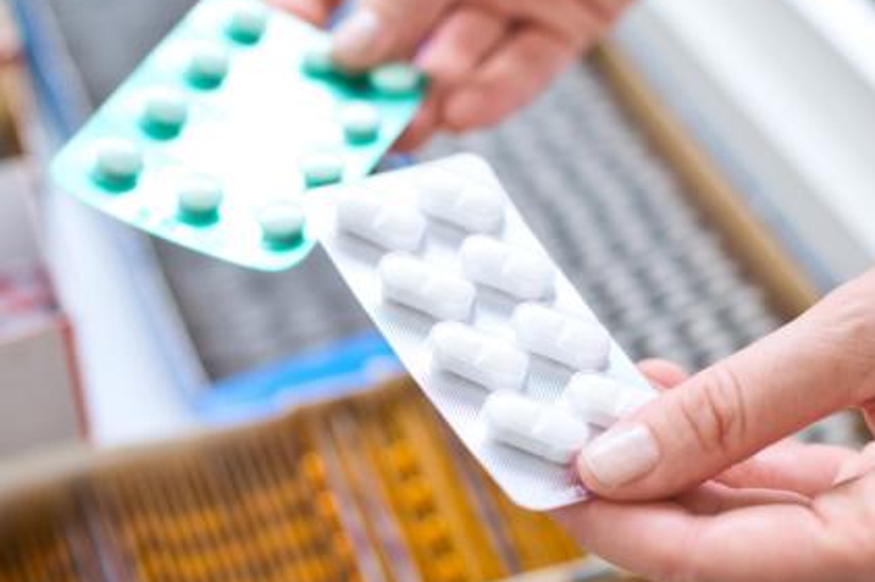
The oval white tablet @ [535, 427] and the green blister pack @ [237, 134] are 4 in apart.
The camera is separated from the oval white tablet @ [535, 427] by 17 in.
